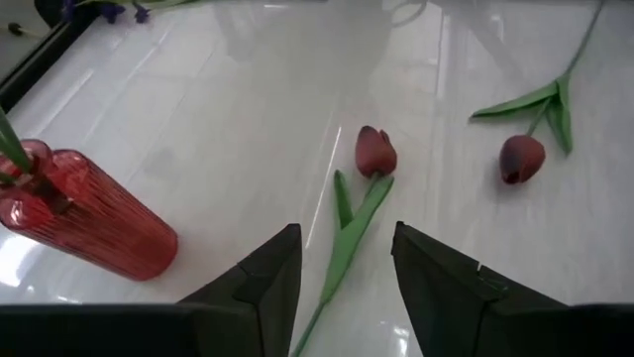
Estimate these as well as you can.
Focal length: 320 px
Which way, and how far, should the hand shift sideways to be centered on the red vase at pixel (66, 206)? 6.0 inches left or so.
Determine the axial distance between the fingertips and the red vase at pixel (66, 206). Something like 2.5 inches.
